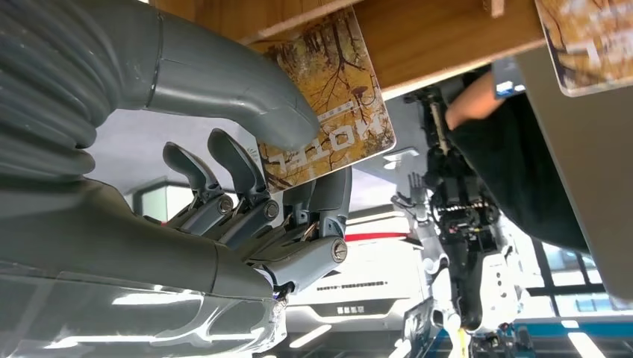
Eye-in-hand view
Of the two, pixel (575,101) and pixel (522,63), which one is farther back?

The farther one is pixel (522,63).

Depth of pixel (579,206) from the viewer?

It's 16.4 centimeters away.

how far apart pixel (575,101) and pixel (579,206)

roughly 6.5 centimeters

